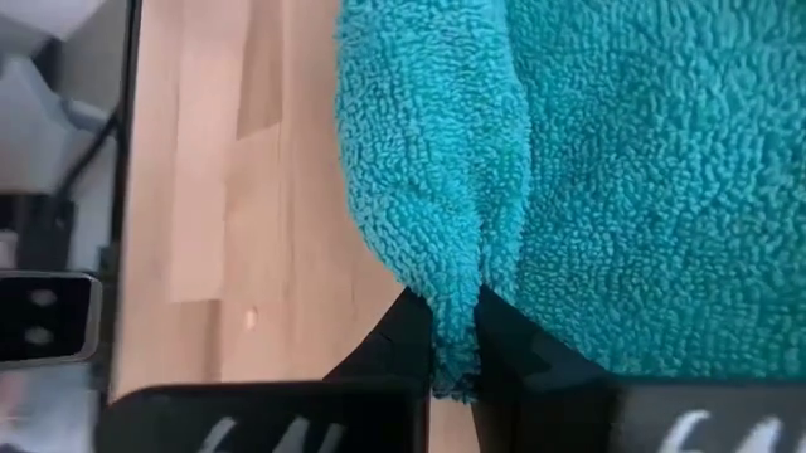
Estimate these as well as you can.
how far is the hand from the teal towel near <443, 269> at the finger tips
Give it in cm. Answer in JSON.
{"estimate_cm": 1.9}

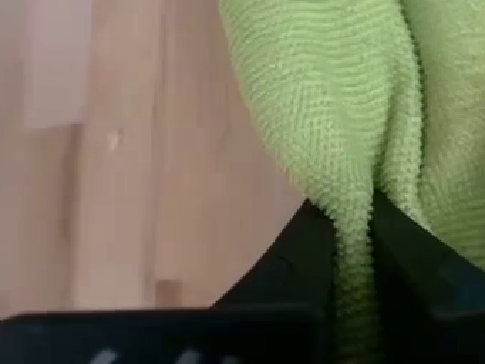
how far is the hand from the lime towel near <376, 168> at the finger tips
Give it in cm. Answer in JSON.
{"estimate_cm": 1.3}

